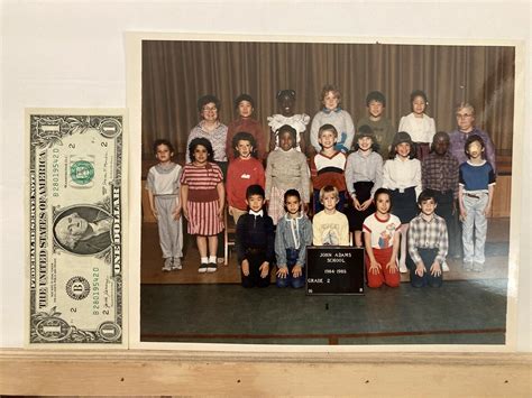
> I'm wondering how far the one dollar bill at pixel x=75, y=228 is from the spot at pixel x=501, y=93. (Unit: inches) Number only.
11.5
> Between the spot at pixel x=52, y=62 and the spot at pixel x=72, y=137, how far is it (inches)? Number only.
2.0
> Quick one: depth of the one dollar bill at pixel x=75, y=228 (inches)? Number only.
23.2
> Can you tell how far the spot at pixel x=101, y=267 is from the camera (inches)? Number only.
23.2
